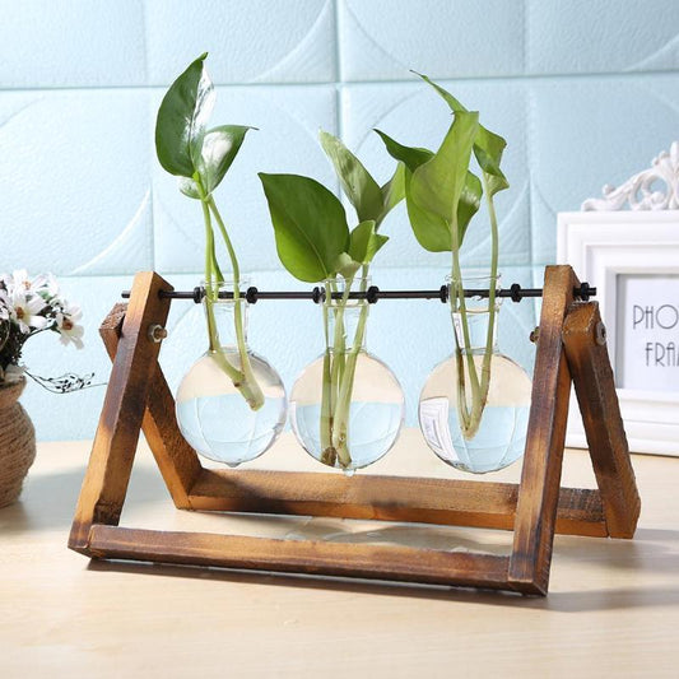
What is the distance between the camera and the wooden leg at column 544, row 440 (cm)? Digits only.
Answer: 83.4
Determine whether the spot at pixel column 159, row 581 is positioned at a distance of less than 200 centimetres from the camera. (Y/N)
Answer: Y
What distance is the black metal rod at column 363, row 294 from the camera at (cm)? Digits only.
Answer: 88.4
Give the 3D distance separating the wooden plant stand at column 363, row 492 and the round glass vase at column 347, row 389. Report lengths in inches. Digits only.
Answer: 4.0
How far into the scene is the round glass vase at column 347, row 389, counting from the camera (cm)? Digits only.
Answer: 87.8
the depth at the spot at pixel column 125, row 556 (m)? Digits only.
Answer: 0.874
